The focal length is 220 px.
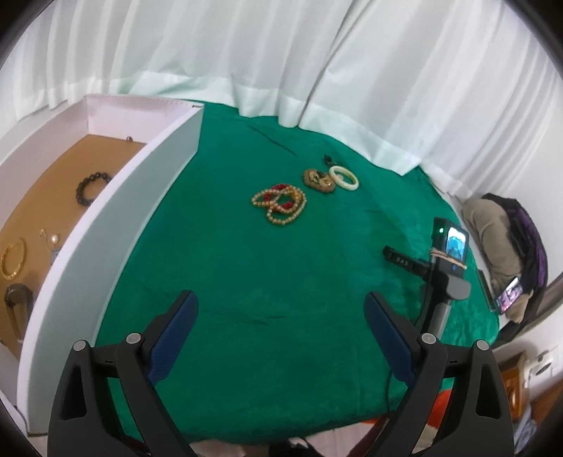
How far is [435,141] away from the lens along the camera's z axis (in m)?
0.585

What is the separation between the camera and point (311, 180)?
1.426 ft

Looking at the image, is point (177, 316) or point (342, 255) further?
point (342, 255)

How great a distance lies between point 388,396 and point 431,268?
0.638 feet

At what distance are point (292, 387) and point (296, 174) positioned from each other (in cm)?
38.0

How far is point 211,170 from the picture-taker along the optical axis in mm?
365

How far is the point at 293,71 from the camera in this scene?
471mm

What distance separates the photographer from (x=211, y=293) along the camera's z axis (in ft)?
0.761

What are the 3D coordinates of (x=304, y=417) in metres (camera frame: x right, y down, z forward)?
(0.026, 0.200, 0.170)

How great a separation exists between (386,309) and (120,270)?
260mm

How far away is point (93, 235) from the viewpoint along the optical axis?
0.437 ft

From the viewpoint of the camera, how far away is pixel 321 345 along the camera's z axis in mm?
232

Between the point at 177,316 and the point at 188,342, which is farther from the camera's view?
the point at 188,342

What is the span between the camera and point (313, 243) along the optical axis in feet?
1.096

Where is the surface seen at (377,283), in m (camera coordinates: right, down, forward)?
(0.157, 0.083, 0.323)

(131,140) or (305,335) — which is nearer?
(305,335)

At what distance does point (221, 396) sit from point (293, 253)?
0.211m
